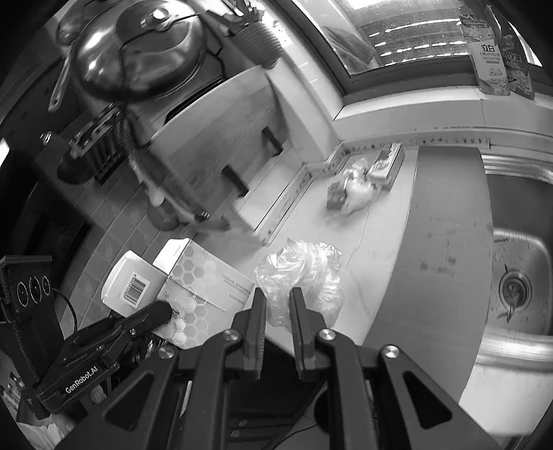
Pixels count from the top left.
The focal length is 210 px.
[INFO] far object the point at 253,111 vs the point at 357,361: the point at 253,111
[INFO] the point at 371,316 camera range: 10.7 inches
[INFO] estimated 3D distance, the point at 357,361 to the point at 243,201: 18.7 inches
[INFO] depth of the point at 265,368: 22.3 inches
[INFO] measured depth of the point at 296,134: 21.0 inches
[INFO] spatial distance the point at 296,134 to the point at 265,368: 27.5 inches
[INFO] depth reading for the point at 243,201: 19.9 inches
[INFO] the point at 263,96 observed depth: 16.1 inches
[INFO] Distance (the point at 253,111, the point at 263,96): 2.2 inches
